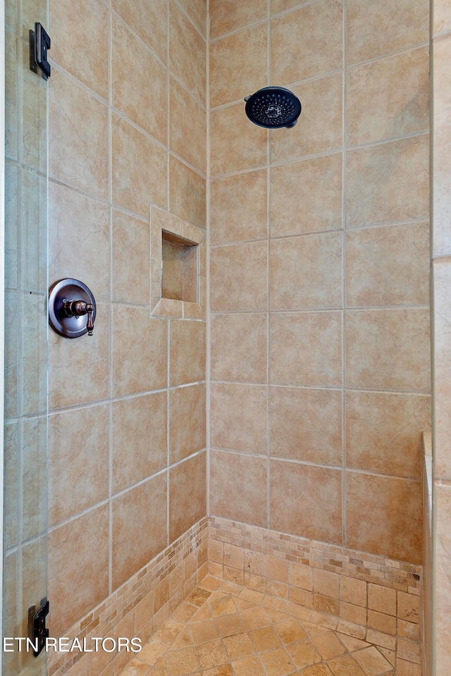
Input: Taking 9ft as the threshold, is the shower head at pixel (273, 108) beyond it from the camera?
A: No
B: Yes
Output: A
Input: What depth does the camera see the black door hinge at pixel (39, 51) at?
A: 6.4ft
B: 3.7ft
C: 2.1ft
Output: B
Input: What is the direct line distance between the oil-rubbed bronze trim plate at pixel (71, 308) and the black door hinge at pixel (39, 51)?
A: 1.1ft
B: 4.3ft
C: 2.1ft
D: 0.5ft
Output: C
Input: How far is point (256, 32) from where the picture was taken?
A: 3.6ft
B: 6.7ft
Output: B
